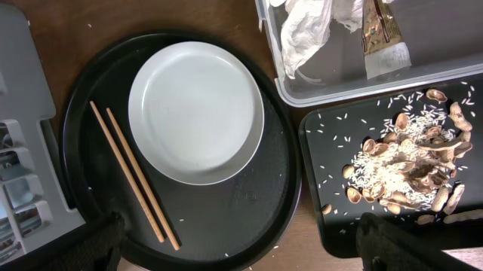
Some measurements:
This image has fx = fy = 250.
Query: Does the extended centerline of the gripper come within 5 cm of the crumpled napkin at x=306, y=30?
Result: Nope.
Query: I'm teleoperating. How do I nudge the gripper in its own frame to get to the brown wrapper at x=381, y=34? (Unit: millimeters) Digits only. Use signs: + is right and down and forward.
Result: 126, -63, 165
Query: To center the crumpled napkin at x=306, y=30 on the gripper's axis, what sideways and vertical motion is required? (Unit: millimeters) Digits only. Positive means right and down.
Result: 73, -64
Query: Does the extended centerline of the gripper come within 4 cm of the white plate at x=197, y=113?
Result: Nope.
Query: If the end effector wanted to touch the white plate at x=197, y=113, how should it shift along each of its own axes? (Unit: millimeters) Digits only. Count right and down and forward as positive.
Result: -59, 41, 245
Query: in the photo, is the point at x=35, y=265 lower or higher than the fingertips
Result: Lower.
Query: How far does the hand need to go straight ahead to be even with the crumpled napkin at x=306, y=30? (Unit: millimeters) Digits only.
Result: 227
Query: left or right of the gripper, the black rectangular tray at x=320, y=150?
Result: right
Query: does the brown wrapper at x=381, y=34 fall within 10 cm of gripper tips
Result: Nope.
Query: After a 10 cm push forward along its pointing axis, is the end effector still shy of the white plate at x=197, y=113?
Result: Yep.
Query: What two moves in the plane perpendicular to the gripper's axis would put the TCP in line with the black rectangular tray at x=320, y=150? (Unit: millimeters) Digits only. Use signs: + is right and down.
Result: 103, 79
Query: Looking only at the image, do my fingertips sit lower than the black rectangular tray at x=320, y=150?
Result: Yep.
